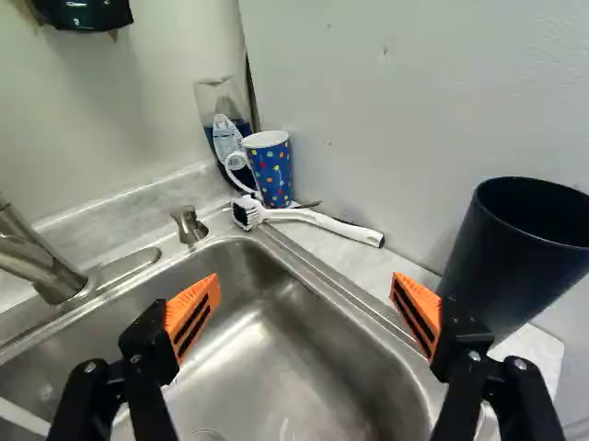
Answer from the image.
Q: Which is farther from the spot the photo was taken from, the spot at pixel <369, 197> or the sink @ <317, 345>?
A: The sink @ <317, 345>
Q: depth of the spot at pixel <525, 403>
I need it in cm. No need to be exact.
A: 8cm
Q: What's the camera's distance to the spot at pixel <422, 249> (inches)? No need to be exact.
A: 12in
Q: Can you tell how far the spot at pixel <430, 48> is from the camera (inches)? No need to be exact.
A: 8in
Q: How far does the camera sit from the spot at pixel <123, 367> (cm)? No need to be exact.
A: 10cm
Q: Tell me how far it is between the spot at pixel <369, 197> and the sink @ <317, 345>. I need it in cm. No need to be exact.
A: 28cm
